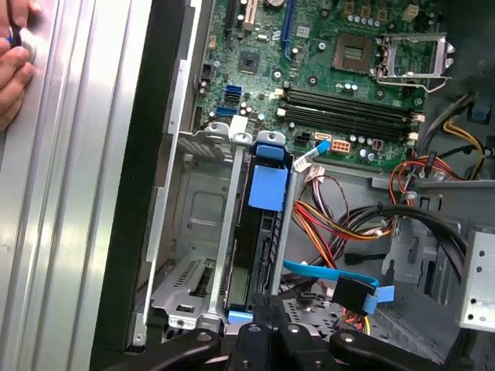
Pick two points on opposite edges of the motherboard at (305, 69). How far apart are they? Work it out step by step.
Real size ≈ 24.5 cm
Edge pixels: (206, 54), (430, 88)
Size in pixels = √((430 - 206)² + (88 - 54)²) = 227 px
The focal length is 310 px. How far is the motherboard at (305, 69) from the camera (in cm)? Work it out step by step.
Distance = focal length · real size / size in pixels = 310 · 24.5 / 227 = 33.5 cm
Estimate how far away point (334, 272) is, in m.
0.228
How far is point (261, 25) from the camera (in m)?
0.334
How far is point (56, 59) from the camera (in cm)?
34.4
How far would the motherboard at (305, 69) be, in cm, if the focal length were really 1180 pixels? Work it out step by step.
Distance = focal length · real size / size in pixels = 1180 · 24.5 / 227 = 127.4 cm
